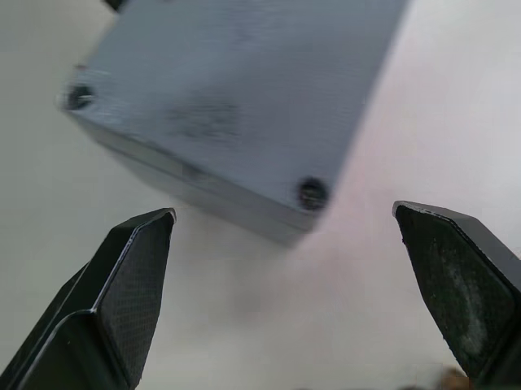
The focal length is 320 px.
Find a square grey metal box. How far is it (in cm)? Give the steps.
Pixel: (238, 97)
Edges: (110, 30), (356, 125)
Apparent size = √((356 − 110)² + (125 − 30)²) = 264 px
Real size ≈ 7.5 cm
Distance from the camera = focal length × real size / apparent size = 320 × 7.5 / 264 = 9.1 cm
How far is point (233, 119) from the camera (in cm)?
8.5
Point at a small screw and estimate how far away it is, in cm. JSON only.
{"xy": [80, 97], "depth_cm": 8.4}
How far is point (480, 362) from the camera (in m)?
0.06
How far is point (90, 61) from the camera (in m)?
0.09
